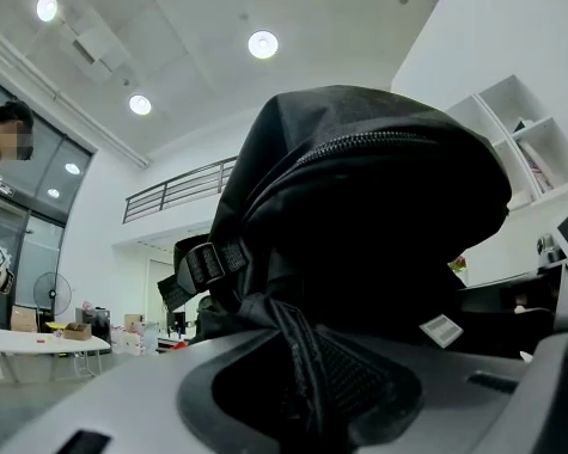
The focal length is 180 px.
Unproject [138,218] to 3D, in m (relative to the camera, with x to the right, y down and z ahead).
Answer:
(-3.162, -0.241, 3.366)

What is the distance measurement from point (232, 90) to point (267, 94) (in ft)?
2.593

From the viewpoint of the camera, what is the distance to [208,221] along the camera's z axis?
9.396ft

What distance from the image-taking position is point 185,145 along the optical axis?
13.412 feet

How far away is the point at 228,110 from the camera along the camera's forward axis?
377.6 centimetres

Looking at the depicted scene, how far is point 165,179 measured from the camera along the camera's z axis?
12.345 feet

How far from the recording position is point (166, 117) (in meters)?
3.714

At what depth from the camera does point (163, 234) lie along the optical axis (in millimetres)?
3176

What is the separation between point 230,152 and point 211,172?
605 millimetres

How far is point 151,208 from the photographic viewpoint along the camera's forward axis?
11.345 feet

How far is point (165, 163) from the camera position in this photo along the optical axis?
4.000 m

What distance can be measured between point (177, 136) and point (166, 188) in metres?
1.547

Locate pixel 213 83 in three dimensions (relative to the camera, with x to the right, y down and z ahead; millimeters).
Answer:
(-1590, -3219, 3354)

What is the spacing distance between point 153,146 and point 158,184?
1.447m

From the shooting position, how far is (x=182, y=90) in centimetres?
328.4

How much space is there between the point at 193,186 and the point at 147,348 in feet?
11.117

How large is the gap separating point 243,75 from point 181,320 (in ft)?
18.881

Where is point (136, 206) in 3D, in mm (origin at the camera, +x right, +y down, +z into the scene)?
(-3429, -538, 3608)
